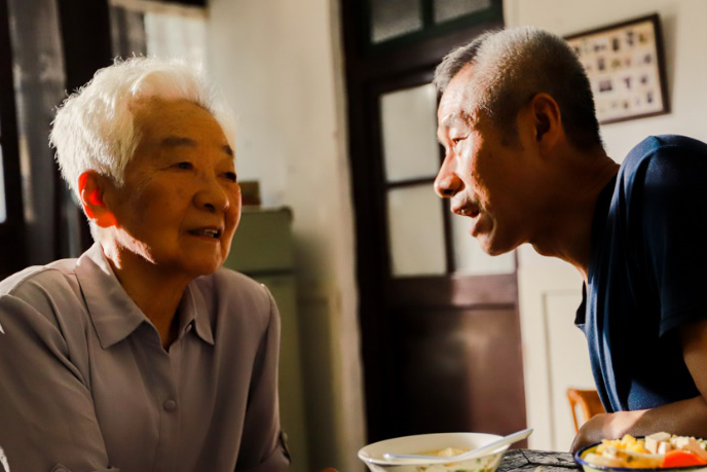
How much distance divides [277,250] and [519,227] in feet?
9.59

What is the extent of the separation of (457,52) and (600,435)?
2.24 ft

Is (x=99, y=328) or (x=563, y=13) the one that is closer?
(x=99, y=328)

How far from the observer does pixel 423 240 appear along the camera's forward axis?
4178 mm

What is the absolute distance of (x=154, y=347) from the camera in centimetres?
141

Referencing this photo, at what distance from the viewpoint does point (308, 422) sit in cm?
452

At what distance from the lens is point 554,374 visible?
3449 mm

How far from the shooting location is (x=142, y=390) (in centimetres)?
138

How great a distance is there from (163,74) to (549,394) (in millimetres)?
2463

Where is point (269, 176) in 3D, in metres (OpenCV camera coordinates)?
(-0.46, -0.33, 4.73)

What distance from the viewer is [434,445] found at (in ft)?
3.79

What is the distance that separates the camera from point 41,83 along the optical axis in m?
4.25

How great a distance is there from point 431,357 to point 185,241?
9.47ft

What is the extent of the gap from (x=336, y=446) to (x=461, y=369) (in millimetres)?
827

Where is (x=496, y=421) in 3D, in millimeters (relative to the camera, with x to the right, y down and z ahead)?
(665, 858, 3882)

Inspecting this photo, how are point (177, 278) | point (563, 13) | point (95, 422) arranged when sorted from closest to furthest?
1. point (95, 422)
2. point (177, 278)
3. point (563, 13)

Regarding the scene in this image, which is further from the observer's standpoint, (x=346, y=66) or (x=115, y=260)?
(x=346, y=66)

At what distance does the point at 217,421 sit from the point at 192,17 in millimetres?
3868

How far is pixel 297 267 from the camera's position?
4.55 metres

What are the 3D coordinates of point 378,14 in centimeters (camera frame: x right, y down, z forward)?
(13, -111, 430)

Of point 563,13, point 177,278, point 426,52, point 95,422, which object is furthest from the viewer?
point 426,52

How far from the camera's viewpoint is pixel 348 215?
4365mm

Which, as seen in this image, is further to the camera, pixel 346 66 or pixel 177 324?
pixel 346 66
